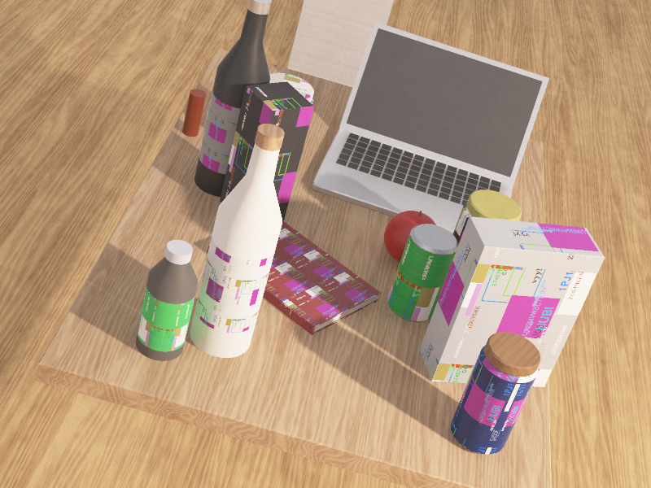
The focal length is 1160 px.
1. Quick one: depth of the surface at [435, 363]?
1.46 meters
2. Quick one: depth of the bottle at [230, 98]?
1.61 meters
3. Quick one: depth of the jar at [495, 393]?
1.32 meters
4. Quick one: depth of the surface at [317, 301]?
1.52 meters
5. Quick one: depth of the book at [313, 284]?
1.55 meters
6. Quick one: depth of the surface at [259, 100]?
1.56 meters
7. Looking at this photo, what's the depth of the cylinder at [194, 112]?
1.79 meters
